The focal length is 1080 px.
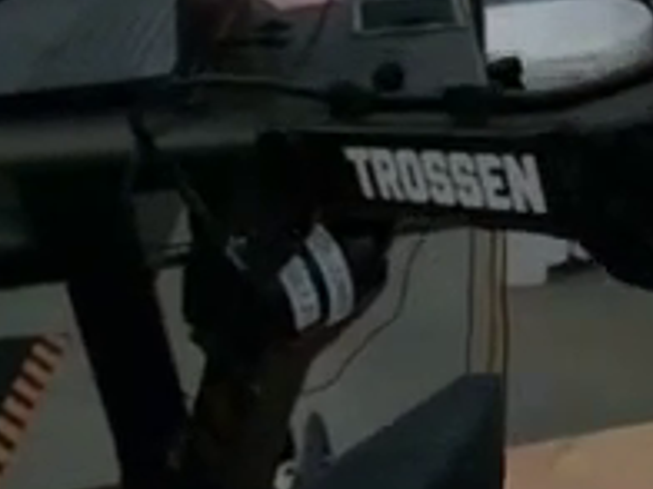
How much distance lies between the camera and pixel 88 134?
1.027 meters

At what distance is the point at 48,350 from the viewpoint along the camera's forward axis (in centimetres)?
262.0

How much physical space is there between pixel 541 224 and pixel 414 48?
82.9 cm

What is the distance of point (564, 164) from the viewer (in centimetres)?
30.6

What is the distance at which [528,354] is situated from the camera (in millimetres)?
2307

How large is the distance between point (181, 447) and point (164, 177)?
42.1 cm

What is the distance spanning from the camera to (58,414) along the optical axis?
243.0 centimetres

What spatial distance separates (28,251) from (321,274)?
661mm

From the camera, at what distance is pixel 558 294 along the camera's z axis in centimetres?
249.6

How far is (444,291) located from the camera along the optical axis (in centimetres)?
253.5

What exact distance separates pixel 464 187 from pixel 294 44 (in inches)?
33.34

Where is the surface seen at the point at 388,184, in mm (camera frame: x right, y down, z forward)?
(23, -21, 386)

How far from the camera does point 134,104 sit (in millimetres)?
1061

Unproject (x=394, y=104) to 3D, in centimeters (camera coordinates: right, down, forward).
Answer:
(2.6, -5.2, 40.4)

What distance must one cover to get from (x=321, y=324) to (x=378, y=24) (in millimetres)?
778

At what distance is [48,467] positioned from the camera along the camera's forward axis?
7.480 ft

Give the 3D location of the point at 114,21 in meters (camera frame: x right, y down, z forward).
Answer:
(-0.206, -0.230, 1.198)
